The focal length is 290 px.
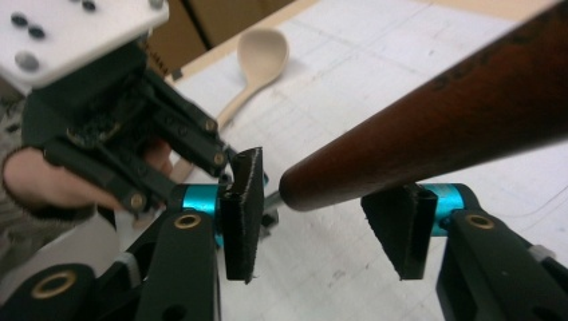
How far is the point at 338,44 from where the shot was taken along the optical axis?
41.9 centimetres

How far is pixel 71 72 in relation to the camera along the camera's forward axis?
5.48 inches

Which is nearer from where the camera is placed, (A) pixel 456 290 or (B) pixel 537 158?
(A) pixel 456 290

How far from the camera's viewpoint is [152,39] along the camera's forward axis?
167.8 cm

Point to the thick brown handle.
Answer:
(430, 127)

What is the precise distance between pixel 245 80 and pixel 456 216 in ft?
1.307

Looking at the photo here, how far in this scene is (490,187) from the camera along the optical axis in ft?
0.713

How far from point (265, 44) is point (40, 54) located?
31.4 centimetres

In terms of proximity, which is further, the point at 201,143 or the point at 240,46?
the point at 240,46

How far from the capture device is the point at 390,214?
85mm

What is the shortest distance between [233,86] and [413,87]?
0.248 metres

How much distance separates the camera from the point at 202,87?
0.461 metres

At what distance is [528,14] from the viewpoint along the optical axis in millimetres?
332

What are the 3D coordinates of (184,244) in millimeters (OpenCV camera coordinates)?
(-21, 18, 61)

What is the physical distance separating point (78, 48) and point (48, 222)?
18.2cm

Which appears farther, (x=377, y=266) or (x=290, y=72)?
(x=290, y=72)

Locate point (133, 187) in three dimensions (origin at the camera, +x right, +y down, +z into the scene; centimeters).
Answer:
(-7.7, 1.4, 14.8)

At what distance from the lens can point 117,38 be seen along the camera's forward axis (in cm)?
13.4
